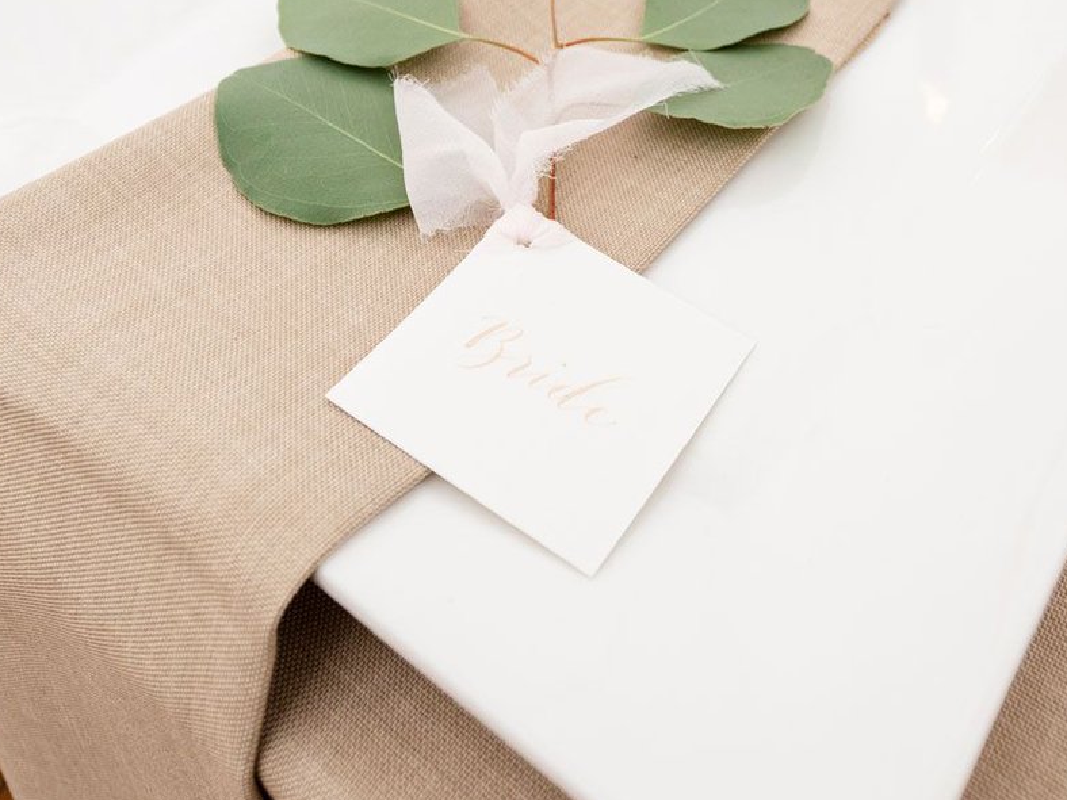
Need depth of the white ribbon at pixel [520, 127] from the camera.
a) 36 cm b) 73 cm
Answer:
a) 36 cm
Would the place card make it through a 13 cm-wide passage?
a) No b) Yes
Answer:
b) Yes
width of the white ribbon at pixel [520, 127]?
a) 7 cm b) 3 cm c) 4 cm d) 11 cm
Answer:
b) 3 cm
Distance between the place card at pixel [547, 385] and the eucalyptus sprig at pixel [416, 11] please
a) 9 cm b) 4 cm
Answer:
a) 9 cm
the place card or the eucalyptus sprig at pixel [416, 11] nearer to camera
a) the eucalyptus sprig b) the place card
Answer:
b) the place card
